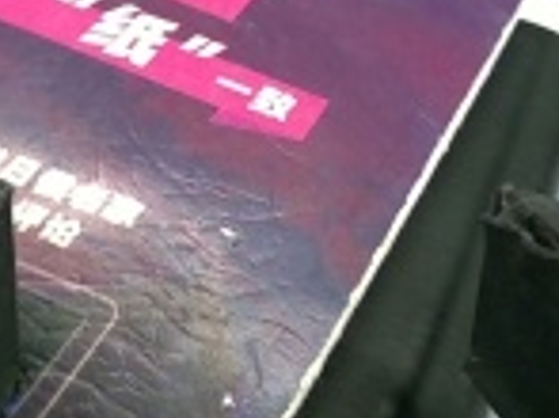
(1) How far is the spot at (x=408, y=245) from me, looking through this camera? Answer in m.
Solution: I'd say 0.134 m.
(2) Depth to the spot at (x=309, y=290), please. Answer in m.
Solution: Around 0.122 m.
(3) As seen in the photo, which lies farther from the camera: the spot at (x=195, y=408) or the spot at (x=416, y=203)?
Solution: It would be the spot at (x=416, y=203).
